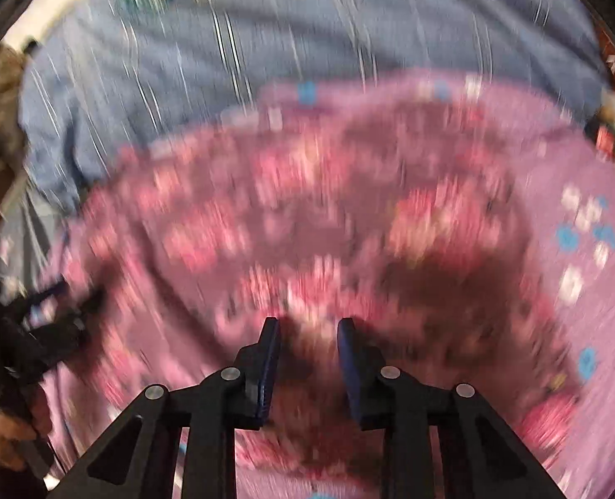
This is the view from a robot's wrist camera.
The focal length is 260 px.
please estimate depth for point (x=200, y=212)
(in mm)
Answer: Approx. 171 millimeters
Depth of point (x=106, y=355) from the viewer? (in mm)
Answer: Approx. 139 millimeters
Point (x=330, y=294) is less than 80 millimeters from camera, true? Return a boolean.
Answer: False
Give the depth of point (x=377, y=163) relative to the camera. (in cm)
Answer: Approx. 15.3 centimeters
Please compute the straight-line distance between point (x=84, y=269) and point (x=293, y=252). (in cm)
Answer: Approx. 23.1 centimeters
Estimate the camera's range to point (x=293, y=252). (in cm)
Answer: Approx. 14.0 centimeters
